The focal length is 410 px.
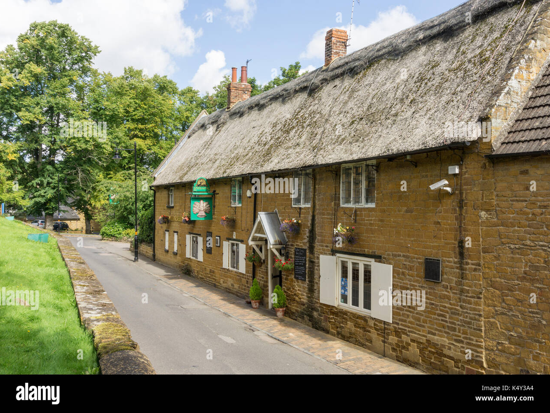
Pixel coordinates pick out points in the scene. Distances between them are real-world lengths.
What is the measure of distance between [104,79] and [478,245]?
1717 inches

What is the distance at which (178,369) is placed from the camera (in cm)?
983

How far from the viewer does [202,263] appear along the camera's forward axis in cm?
2223

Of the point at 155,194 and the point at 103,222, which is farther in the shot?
the point at 103,222

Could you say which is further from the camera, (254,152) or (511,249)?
(254,152)

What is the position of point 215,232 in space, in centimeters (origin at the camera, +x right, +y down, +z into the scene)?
(-300, 131, 2073)

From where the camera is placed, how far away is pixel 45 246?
16.6m

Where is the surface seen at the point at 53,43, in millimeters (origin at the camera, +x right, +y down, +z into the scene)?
(-19616, -14398, 36708)

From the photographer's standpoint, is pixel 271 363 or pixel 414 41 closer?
pixel 271 363

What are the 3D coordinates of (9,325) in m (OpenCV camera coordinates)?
(-4.30, 1.93, 6.70)

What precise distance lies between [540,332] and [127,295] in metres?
15.3

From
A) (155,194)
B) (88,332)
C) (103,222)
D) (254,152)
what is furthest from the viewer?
(103,222)

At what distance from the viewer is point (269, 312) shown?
621 inches

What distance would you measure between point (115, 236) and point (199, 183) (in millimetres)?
26567

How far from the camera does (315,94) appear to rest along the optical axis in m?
16.4

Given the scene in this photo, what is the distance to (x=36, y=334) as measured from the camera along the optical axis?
21.9 feet

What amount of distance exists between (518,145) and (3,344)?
944 cm

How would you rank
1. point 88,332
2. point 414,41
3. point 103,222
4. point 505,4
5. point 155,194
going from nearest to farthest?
point 88,332
point 505,4
point 414,41
point 155,194
point 103,222

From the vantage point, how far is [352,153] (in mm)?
11681

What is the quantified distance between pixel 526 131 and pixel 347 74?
26.2ft

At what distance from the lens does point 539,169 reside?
7.70m

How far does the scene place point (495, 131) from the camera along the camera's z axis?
8.42 m

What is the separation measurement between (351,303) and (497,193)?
5262 millimetres
